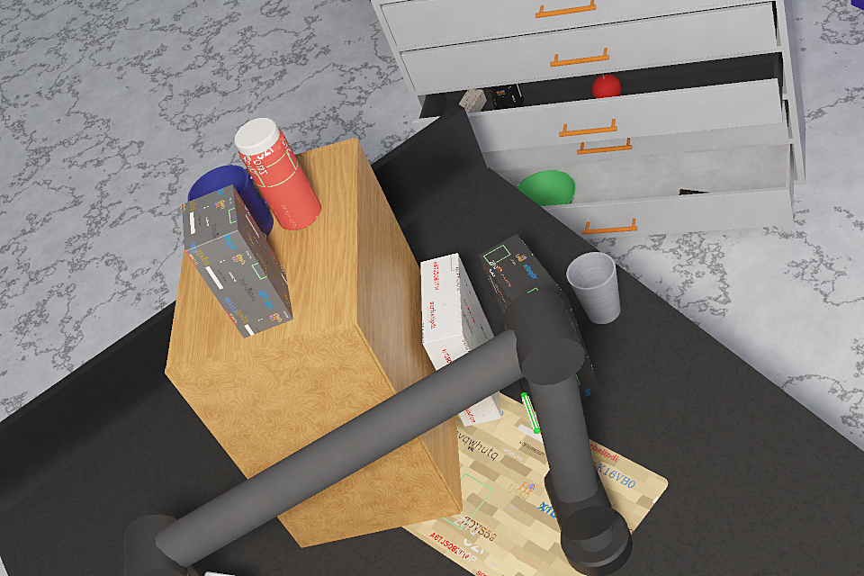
A gripper closing on the jar at pixel (277, 174) needs an opening of about 0.06 m.
From the look of it, the box at pixel (454, 324) is 1.64 m from the camera.
The real width of the cup at pixel (594, 275) is roughly 0.07 m.
Of the two, the cup at pixel (594, 275) and the jar at pixel (277, 174), the one nearest the camera is the jar.
The screwdriver at pixel (529, 410) lies at roughly 1.75 m from the camera.
